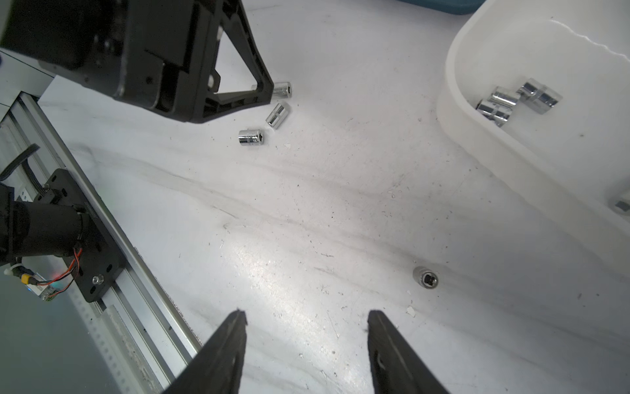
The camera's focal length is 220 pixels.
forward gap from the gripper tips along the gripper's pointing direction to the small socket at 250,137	8.2 inches
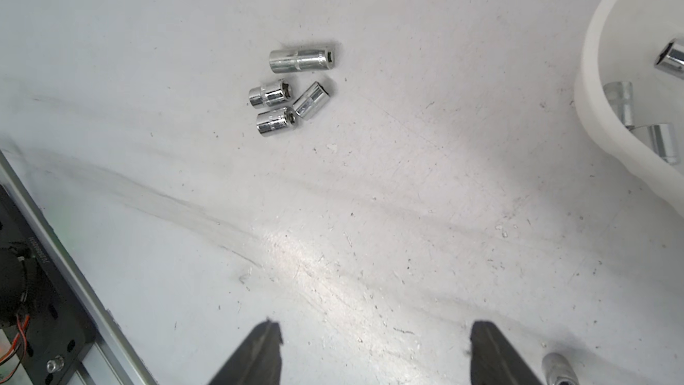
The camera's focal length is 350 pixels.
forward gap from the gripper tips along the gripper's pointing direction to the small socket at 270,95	7.3 inches
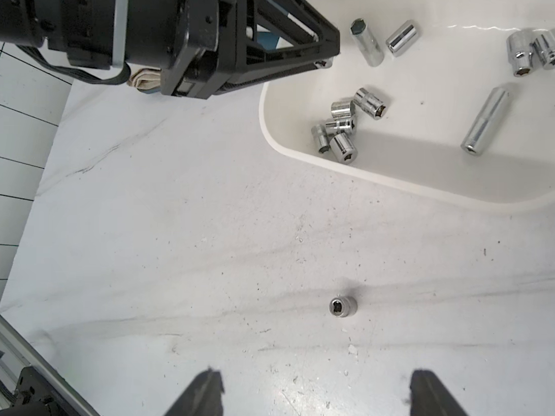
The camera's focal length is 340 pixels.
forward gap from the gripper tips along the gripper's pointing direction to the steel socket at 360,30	10.1 inches
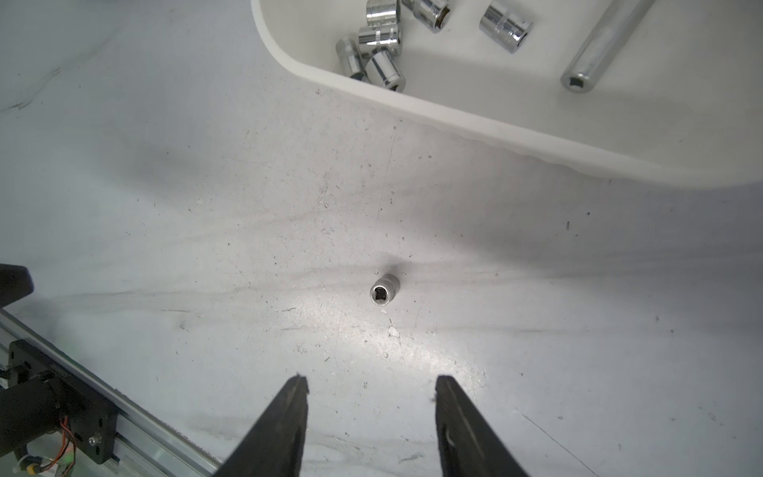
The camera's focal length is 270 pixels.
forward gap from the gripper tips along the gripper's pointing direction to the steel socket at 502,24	5.1 inches
